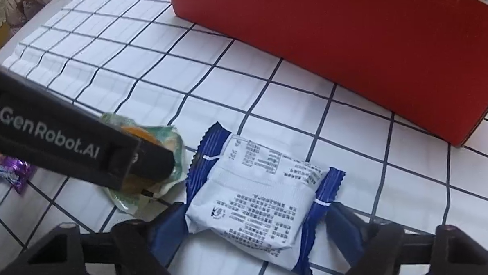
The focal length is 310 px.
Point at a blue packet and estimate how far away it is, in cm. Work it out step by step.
Position in the image: (264, 200)
Endpoints: (188, 171), (318, 222)
Apparent span = sqrt((318 - 188)^2 + (222 - 171)^2) = 140 px
Real span ≈ 7.4 cm
Distance from the camera = focal length * real span / apparent span = 310 * 7.4 / 140 = 16.4 cm
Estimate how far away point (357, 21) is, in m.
0.170
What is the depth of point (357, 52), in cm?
19.0
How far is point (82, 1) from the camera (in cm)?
32.8
